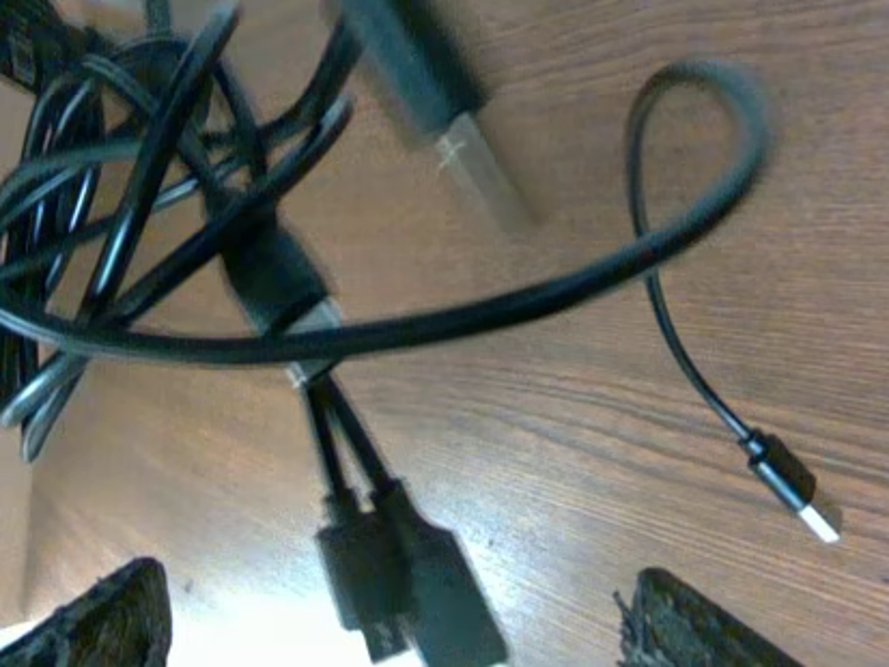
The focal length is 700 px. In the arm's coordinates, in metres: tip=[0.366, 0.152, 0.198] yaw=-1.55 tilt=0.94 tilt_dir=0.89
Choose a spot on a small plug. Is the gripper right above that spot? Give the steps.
Small plug: pixel (793, 485)
Spot straight below the gripper: (847, 497)
Gap right in the picture ≈ -0.017 m
Gap up in the picture ≈ 0.003 m
Picture right, in the arm's axes = (cos(yaw), sin(yaw)) = (cos(-1.55), sin(-1.55)) = (0.021, -1.000)
Picture up, in the arm's axes = (-sin(yaw), cos(yaw)) = (1.000, 0.021)
Move = gap right · picture right + gap up · picture up = -0.017 · (0.021, -1.000) + 0.003 · (1.000, 0.021) = (0.003, 0.017) m
New position = tip + move = (0.366, 0.152) + (0.003, 0.017) = (0.369, 0.169) m
Distance to move = √(0.003² + 0.017²) = 0.017 m
Lined up (within 0.02 m)? 0.017 < 0.02, so yes
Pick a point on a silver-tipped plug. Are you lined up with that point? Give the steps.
Silver-tipped plug: pixel (463, 162)
Spot straight below the gripper: (847, 497)
Gap right in the picture ≈ -0.173 m
Gap up in the picture ≈ 0.166 m
Picture right, in the arm's axes = (cos(yaw), sin(yaw)) = (cos(-1.55), sin(-1.55)) = (0.021, -1.000)
Picture up, in the arm's axes = (-sin(yaw), cos(yaw)) = (1.000, 0.021)
Move = gap right · picture right + gap up · picture up = -0.173 · (0.021, -1.000) + 0.166 · (1.000, 0.021) = (0.162, 0.176) m
New position = tip + move = (0.366, 0.152) + (0.162, 0.176) = (0.528, 0.328) m
Distance to move = √(0.162² + 0.176²) = 0.239 m
Lined up (within 0.02 m)? 0.239 ≥ 0.02, so no
